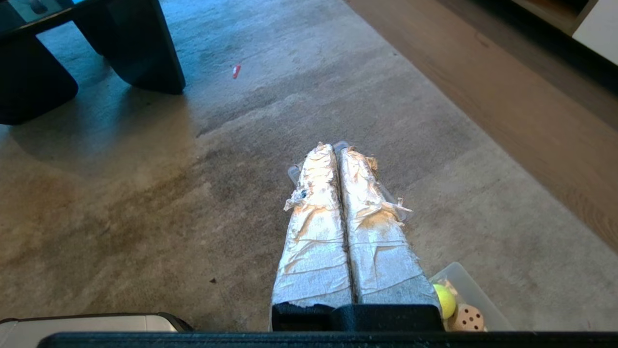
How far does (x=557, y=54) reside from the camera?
102.1 cm

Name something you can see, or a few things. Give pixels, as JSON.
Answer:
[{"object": "tennis ball", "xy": [444, 300]}, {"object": "clear box", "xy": [470, 290]}]

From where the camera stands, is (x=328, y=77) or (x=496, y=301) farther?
(x=328, y=77)

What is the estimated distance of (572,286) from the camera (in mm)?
646

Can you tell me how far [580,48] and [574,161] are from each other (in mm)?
492

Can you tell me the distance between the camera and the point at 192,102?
3.187 feet

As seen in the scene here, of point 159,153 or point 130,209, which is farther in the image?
point 159,153

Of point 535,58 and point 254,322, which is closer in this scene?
point 254,322

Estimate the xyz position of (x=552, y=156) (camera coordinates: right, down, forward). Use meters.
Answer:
(0.652, -0.051, 0.817)

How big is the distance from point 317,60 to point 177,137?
0.519 m

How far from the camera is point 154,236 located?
74.8 cm

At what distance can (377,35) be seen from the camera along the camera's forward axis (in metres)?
1.108

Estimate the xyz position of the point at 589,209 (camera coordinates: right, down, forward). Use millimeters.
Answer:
(679, 81, 736)

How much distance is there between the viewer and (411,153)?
835 mm

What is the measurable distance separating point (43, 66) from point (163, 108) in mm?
340

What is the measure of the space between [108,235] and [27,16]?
1.574 ft

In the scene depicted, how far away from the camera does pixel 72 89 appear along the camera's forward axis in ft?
3.240

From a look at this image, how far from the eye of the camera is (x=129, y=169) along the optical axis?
2.794 feet
